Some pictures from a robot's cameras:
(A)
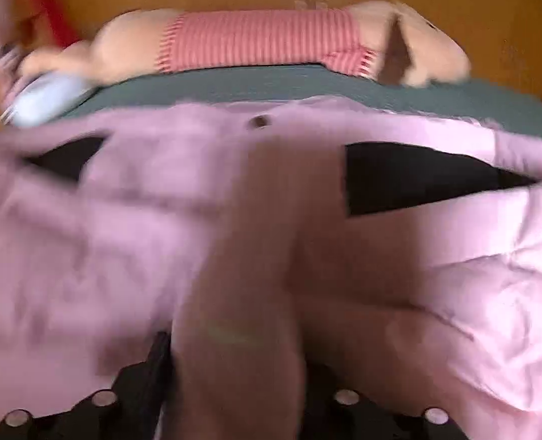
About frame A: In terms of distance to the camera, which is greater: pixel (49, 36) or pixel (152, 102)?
pixel (49, 36)
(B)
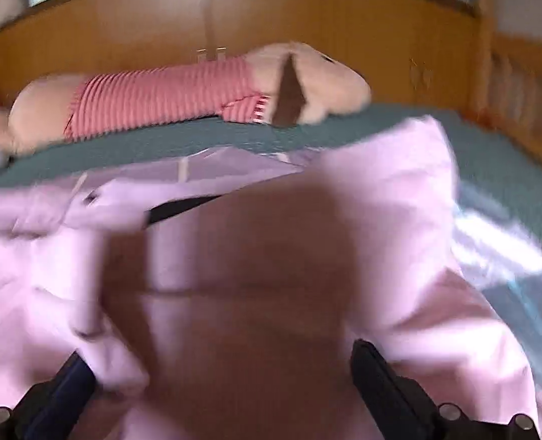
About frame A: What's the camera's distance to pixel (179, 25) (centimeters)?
70.6
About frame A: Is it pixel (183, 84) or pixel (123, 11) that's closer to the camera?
pixel (183, 84)
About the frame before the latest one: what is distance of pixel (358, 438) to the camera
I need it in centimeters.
5.6
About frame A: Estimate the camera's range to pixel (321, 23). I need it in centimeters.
67.8
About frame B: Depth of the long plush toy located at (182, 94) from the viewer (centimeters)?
73.7
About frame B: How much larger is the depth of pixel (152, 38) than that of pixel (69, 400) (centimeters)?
78.2
